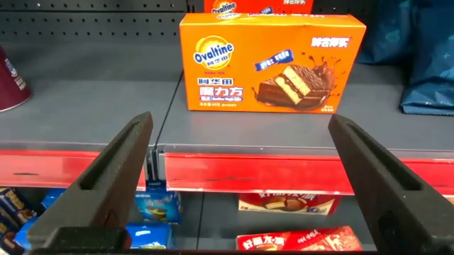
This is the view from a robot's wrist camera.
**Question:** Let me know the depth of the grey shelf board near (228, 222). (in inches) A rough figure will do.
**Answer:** 25 inches

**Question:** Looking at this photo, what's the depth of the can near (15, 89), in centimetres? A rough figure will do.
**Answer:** 28 centimetres

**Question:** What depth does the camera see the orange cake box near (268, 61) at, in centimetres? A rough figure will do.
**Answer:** 24 centimetres

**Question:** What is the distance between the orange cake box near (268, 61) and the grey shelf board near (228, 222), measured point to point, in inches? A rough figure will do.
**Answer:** 20 inches

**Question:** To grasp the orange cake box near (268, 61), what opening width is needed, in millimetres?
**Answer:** 105 millimetres

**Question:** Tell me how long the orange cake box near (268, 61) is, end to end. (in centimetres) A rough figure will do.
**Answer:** 18 centimetres

